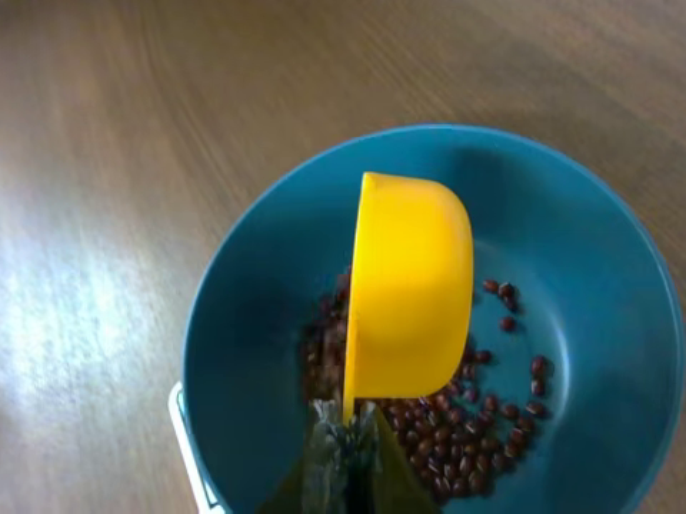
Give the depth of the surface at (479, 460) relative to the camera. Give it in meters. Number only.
0.184
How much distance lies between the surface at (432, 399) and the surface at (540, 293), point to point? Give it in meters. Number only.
0.067
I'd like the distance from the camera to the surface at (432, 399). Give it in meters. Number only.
0.201
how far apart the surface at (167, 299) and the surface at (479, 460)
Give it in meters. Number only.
0.229
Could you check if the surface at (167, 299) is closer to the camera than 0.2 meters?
no
